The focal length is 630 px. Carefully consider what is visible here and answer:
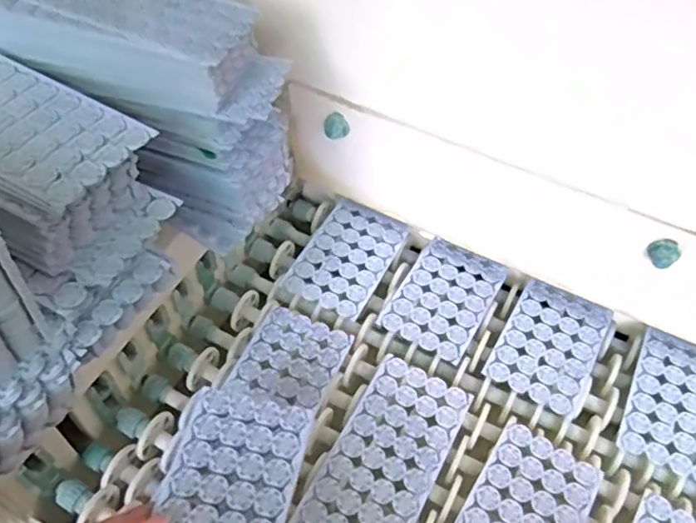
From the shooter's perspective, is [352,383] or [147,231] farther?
[352,383]

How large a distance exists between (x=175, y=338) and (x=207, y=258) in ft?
0.266

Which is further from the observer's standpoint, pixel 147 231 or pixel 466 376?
pixel 466 376

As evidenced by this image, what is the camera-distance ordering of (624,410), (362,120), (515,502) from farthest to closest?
1. (362,120)
2. (624,410)
3. (515,502)

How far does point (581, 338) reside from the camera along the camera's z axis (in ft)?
1.902

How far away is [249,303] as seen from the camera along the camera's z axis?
607mm

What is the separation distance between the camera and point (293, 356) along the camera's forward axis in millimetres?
558

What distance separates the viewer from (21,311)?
341mm

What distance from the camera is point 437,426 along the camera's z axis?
1.712ft

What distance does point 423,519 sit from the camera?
1.589ft

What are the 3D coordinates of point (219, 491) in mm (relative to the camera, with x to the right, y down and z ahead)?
(-84, 151, 412)

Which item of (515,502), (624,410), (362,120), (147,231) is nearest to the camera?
(147,231)

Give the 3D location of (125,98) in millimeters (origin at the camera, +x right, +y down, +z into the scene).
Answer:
(-162, -118, 455)

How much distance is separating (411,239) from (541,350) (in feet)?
0.594

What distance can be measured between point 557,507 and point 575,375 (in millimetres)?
121

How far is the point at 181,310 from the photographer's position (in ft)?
1.881

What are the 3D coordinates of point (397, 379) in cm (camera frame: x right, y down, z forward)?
(4.3, 10.3, 54.6)

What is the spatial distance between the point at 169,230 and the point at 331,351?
0.176 meters

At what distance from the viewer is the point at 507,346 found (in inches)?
22.41

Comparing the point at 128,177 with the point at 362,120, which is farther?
the point at 362,120

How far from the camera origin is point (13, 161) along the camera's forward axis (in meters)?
0.382

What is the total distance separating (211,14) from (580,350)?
0.423 meters

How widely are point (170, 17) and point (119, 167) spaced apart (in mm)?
126
